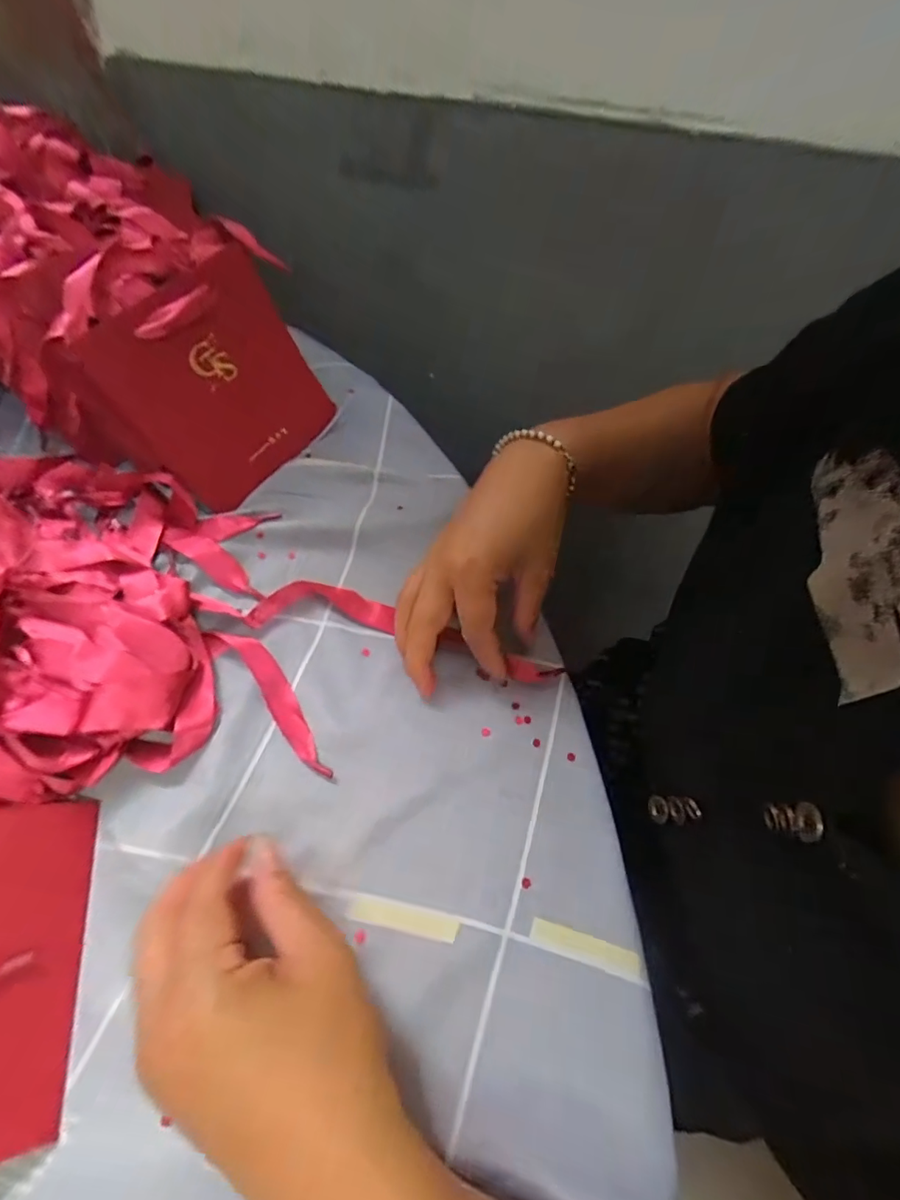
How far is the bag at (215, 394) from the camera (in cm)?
38.2
